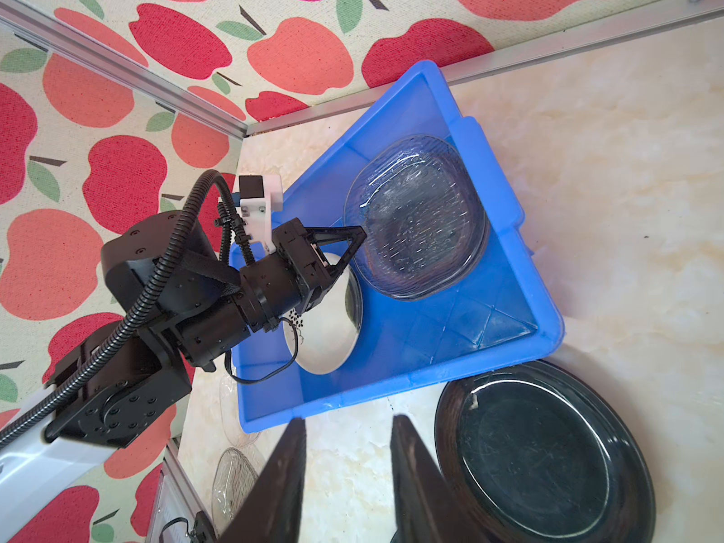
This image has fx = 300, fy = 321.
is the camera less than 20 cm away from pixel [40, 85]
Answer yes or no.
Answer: no
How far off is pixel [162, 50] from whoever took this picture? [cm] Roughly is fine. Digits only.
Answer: 49
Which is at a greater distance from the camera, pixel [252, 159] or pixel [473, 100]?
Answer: pixel [252, 159]
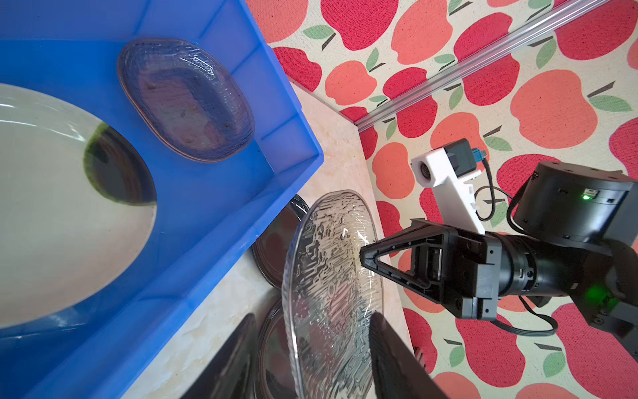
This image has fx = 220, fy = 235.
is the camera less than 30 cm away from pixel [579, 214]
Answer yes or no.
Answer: yes
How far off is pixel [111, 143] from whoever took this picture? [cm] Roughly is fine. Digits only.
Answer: 20
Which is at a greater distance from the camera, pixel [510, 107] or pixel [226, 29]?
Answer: pixel [510, 107]
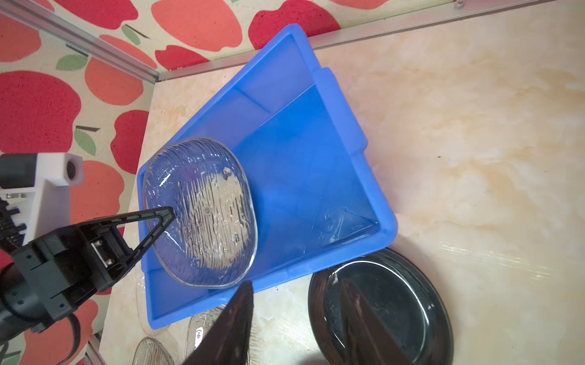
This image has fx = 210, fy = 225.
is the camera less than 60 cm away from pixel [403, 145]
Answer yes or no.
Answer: yes
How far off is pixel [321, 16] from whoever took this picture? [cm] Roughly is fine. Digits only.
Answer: 33
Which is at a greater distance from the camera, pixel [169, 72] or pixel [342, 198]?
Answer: pixel [169, 72]
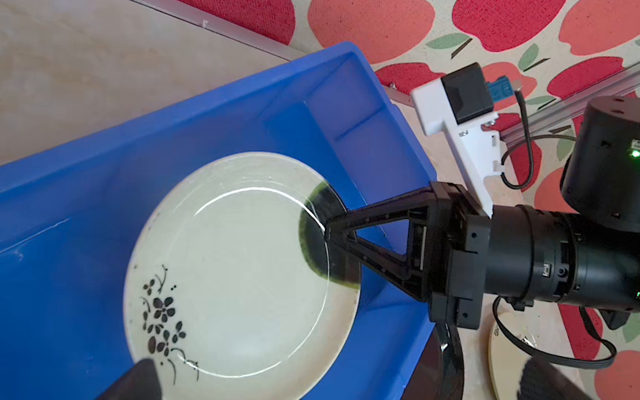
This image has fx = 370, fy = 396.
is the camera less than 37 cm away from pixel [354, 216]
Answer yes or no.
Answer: yes
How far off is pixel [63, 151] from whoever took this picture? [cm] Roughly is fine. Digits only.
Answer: 19
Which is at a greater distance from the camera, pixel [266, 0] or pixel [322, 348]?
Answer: pixel [266, 0]
